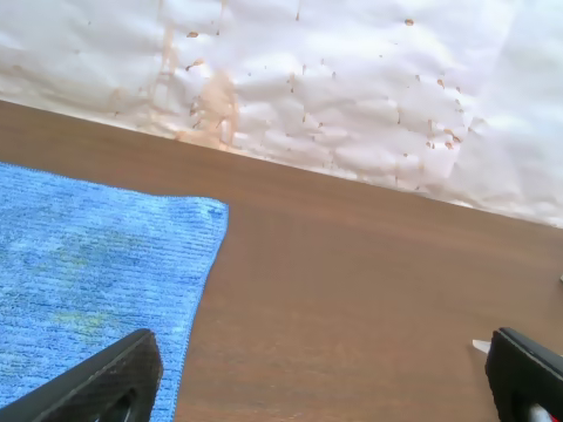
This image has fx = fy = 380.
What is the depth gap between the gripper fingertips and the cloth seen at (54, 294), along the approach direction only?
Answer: 14.6 cm
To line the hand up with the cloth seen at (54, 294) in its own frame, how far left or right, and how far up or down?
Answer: 20.8 cm left, 11.1 cm down
